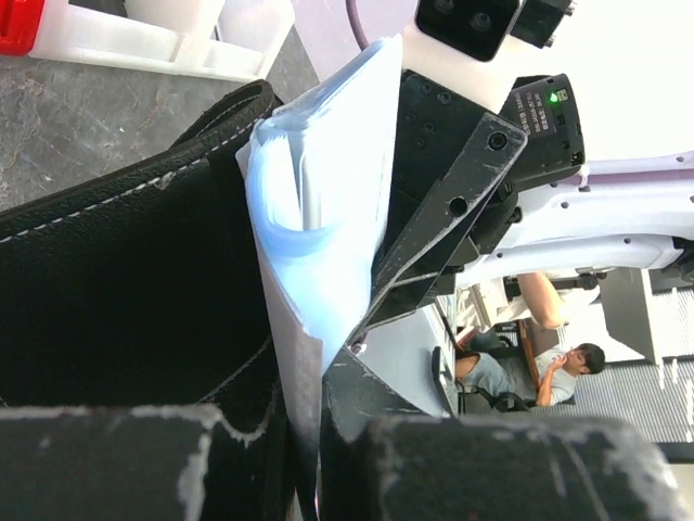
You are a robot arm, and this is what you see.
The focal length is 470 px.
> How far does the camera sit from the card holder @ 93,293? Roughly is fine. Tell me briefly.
In camera coordinates, the card holder @ 93,293 has a depth of 10 centimeters.
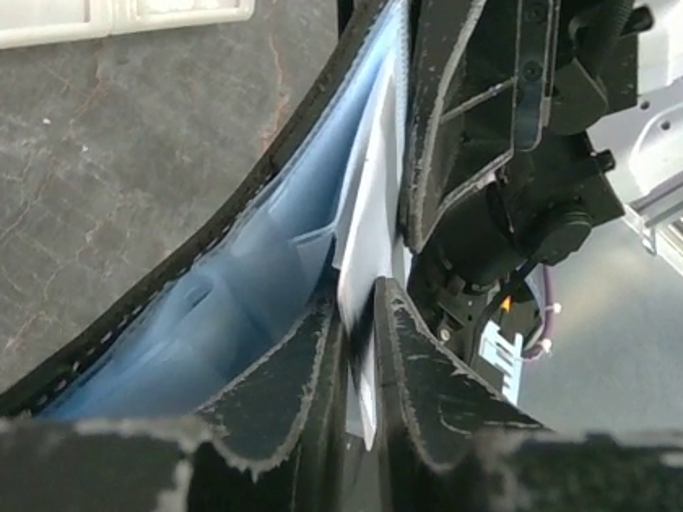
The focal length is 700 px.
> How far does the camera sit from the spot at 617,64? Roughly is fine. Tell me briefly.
In camera coordinates, the spot at 617,64 has a depth of 32 centimeters.
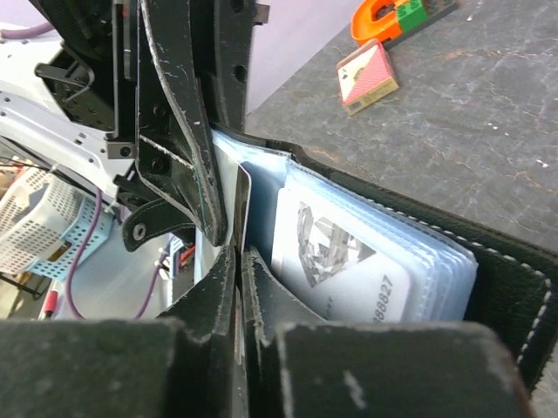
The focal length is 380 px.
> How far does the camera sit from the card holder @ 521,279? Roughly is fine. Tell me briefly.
In camera coordinates, the card holder @ 521,279 has a depth of 7 centimeters.
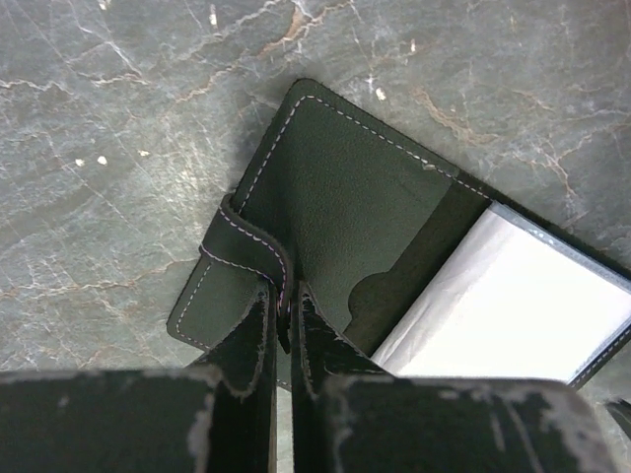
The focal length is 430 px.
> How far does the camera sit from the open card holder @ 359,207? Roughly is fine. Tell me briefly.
In camera coordinates, the open card holder @ 359,207 has a depth of 14 centimeters.
